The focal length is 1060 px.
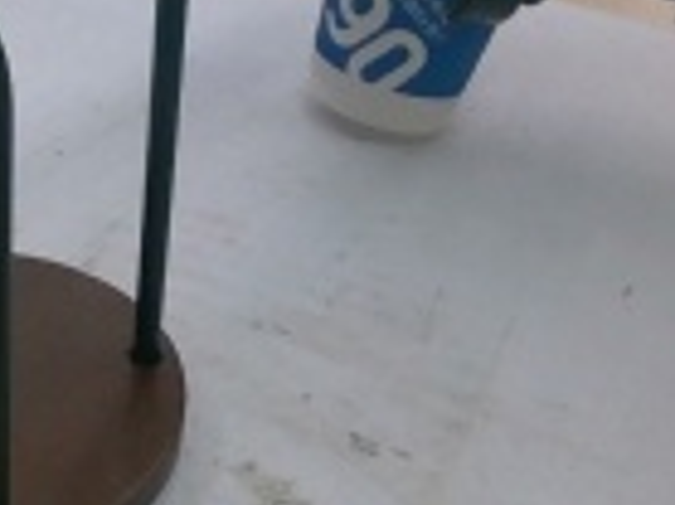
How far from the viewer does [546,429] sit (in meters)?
0.29

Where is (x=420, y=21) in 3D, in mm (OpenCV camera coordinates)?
(28, -82, 378)

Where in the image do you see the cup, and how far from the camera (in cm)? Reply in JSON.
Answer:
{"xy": [400, 21], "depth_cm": 37.9}

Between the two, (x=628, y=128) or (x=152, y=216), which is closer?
(x=152, y=216)

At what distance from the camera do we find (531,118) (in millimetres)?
450

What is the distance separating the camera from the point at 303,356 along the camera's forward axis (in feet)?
0.96

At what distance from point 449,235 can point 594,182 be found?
0.08 m

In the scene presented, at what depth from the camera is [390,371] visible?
11.61 inches

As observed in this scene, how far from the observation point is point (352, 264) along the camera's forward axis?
33.5cm

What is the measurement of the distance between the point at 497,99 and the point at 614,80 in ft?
0.24

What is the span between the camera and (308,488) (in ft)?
0.83

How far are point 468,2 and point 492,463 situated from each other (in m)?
0.17

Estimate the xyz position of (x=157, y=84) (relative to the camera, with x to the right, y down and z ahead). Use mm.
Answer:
(-39, -36, 222)

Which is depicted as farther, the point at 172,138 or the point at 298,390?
the point at 298,390

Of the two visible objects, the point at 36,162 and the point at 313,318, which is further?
the point at 36,162

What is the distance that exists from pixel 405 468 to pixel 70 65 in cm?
23.5

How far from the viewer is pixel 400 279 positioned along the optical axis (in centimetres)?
33.3

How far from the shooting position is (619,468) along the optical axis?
280mm
